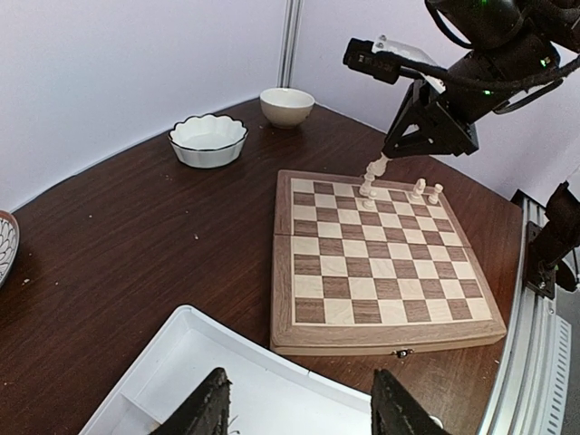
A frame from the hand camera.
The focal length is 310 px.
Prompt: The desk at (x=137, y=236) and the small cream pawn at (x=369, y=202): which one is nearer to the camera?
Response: Looking at the desk at (x=137, y=236) and the small cream pawn at (x=369, y=202), what sits nearer the lens is the desk.

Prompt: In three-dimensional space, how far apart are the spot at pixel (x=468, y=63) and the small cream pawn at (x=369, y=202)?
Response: The 3D distance between the spot at pixel (x=468, y=63) and the small cream pawn at (x=369, y=202) comes to 0.255 m.

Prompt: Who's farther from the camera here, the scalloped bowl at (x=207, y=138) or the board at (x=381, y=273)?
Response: Checking the scalloped bowl at (x=207, y=138) against the board at (x=381, y=273), the farther from the camera turns out to be the scalloped bowl.

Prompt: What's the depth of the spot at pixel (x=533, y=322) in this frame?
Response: The camera is separated from the spot at pixel (x=533, y=322) by 0.345 m.

